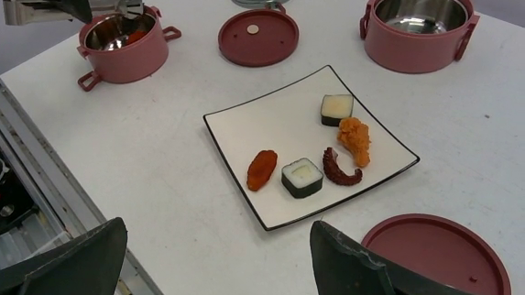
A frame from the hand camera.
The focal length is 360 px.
<question>Measure the sideways offset of the square plate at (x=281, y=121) from the jaws. Give it in inches. Format: JSON Use signs: + is right.</question>
<answer>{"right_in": 3.0}</answer>
<question>depth of the square plate
Give it in inches. Format: JSON</question>
<answer>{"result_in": 20.6}</answer>
